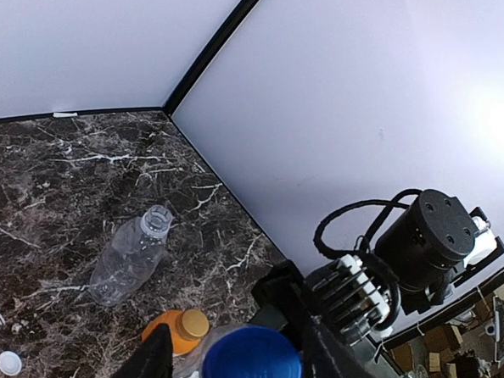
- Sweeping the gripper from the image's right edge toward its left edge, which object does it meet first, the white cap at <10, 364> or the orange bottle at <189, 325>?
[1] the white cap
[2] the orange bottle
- 2
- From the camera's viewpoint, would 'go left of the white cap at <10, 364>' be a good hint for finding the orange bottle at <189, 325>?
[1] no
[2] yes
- 1
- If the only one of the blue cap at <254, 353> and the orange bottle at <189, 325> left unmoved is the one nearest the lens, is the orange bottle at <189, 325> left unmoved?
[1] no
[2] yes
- 1
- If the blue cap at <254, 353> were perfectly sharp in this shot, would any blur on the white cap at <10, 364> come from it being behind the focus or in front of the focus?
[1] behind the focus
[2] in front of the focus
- 1
